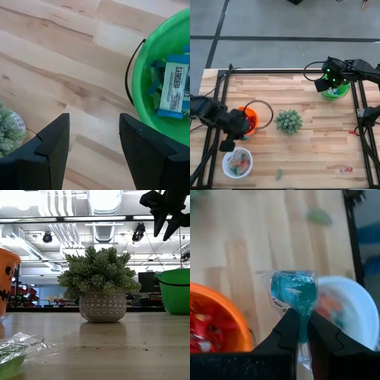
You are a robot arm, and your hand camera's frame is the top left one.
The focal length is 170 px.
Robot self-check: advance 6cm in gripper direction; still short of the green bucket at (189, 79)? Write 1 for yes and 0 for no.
1
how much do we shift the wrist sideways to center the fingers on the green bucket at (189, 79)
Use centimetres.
14.2cm to the right
